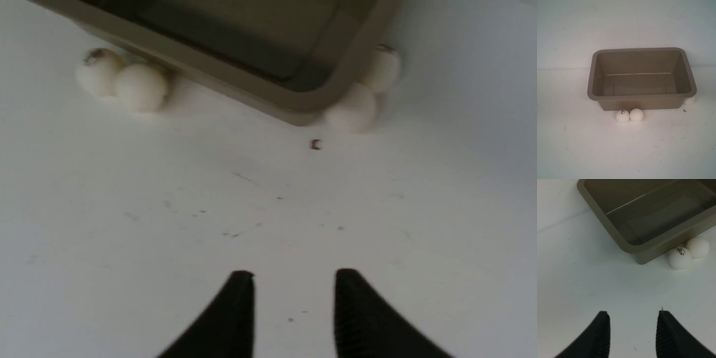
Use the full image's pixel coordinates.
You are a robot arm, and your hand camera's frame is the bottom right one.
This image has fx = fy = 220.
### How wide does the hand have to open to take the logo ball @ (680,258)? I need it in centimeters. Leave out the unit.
4.0

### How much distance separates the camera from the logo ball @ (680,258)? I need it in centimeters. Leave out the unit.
38.5

